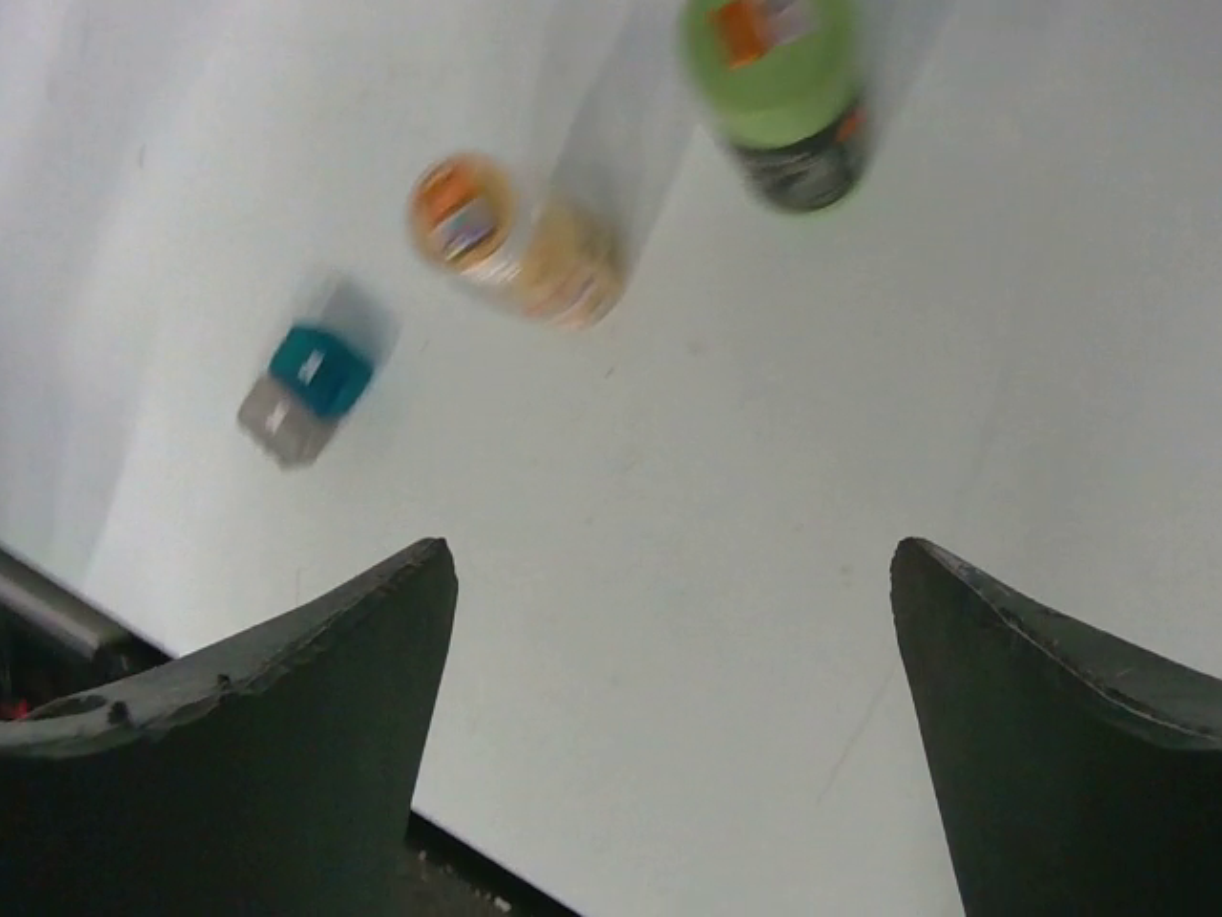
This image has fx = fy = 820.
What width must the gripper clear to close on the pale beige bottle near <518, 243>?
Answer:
Around 4.1 centimeters
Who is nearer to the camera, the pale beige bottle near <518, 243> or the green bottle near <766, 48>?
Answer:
The green bottle
